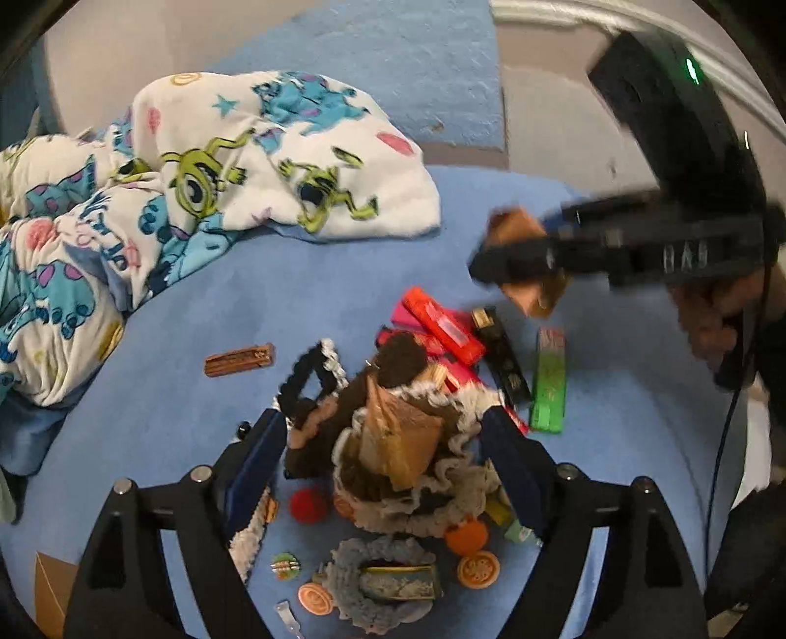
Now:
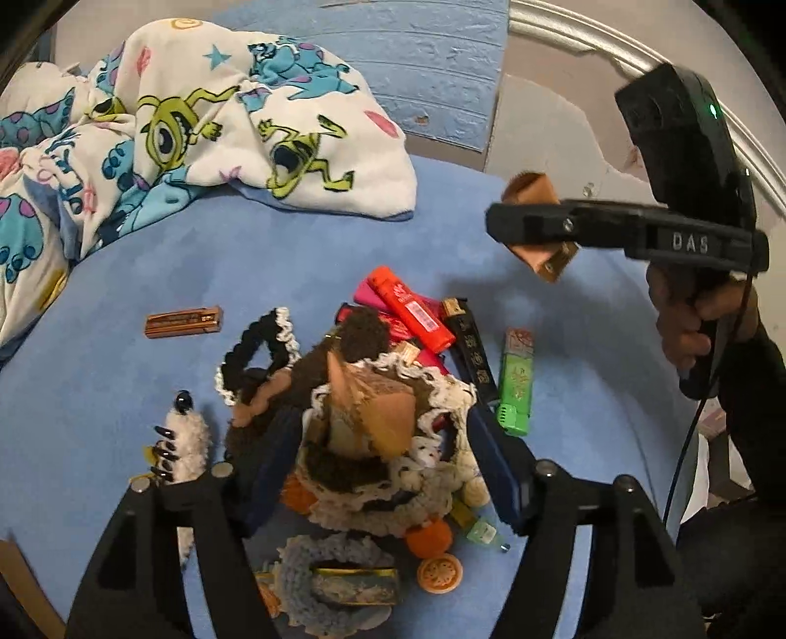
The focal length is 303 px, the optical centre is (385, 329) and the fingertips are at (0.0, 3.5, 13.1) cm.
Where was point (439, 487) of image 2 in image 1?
[472, 489]
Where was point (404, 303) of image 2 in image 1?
[436, 321]
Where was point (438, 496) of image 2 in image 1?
[472, 497]
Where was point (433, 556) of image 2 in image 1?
[471, 553]
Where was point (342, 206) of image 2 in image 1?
[371, 232]
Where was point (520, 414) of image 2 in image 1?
[554, 413]
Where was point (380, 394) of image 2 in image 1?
[404, 419]
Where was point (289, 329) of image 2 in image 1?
[335, 358]
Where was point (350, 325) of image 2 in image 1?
[388, 352]
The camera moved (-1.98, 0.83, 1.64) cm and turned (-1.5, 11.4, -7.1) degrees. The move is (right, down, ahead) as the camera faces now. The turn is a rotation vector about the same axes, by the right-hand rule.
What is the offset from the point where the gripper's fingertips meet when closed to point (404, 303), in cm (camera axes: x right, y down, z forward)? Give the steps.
In image 1: (436, 321)
Lens distortion: small
With the camera's turn undone = (436, 321) rotated by (1.5, -11.4, 7.1) degrees = (376, 316)
Parallax in x = 376 - 404 = -28 px
Pixels from centre = 376 - 385 = -9 px
Depth = (focal length * move right - pixels from centre * move ahead) / parallax = (303 * (-1.98) - (-9) * 1.64) / (-28) = (-599.94 - (-14.76)) / (-28) = -585.18 / (-28) = 20.9 cm
Right of the camera = (x - centre x) * depth / focal length = (404 - 385) * 20.9 / 303 = 1.3 cm
Down from the camera = (y - centre y) * depth / focal length = (303 - 329) * 20.9 / 303 = -1.8 cm
Offset = (right, down, depth) - fingertips = (1.3, -1.8, 20.9) - (0.0, 3.5, 13.1) = (1.3, -5.3, 7.8) cm
Between the fingers? no
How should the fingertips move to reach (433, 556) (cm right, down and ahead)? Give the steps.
In image 1: (471, 553)
Lens distortion: large, but it mostly cancels out here
With the camera's turn undone = (471, 553) rotated by (1.5, -11.4, 7.1) degrees = (381, 540)
Parallax in x = 381 - 433 = -52 px
Pixels from centre = 381 - 385 = -4 px
Depth = (focal length * move right - pixels from centre * move ahead) / parallax = (303 * (-1.98) - (-4) * 1.64) / (-52) = (-599.94 - (-6.56)) / (-52) = -593.38 / (-52) = 11.4 cm
Right of the camera ~ 2.3 cm
Down from the camera ~ 10.9 cm
Offset = (right, down, depth) - fingertips = (2.3, 10.9, 11.4) - (0.0, 3.5, 13.1) = (2.3, 7.4, -1.7) cm
Between the fingers? no
